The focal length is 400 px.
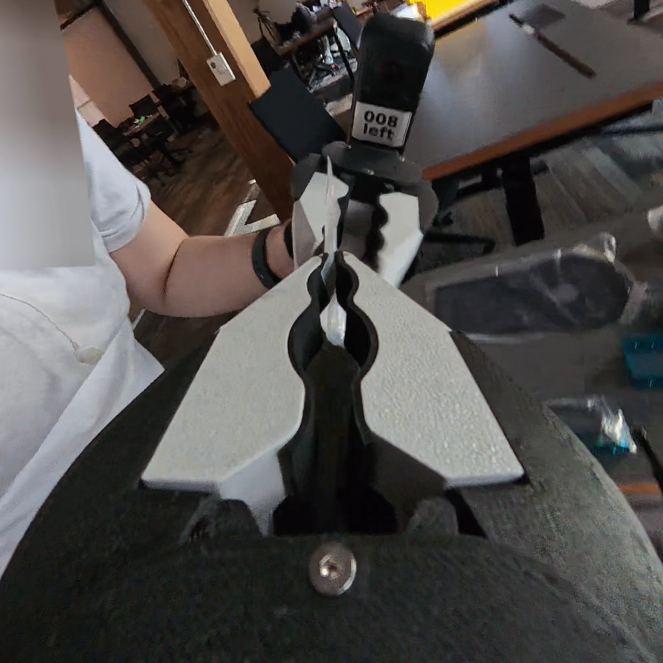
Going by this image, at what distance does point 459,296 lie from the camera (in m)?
0.690

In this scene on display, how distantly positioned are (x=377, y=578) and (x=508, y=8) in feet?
7.145

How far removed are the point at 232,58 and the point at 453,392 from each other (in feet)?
7.341

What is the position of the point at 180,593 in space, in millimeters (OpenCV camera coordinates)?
(-18, 31, 52)

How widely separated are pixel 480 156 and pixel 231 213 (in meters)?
3.061

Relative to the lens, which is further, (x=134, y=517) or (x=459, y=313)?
(x=459, y=313)

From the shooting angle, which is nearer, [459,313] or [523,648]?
[523,648]

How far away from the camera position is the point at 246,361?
8.9 cm

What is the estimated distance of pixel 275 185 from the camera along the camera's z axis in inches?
89.66

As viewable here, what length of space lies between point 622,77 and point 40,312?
1.148 meters

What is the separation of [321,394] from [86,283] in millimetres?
357

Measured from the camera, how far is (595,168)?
5.990 feet

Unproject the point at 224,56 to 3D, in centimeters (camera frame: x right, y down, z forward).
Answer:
(-52.4, -133.7, 179.8)

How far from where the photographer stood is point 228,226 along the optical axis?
3.417 meters

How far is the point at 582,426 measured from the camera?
1.522 feet

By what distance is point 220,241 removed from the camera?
0.450 metres

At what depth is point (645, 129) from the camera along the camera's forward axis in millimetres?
1818

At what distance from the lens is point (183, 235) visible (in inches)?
19.39

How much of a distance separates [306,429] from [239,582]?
1.06 inches

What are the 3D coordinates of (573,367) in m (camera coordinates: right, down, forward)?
(0.316, 0.043, 0.523)
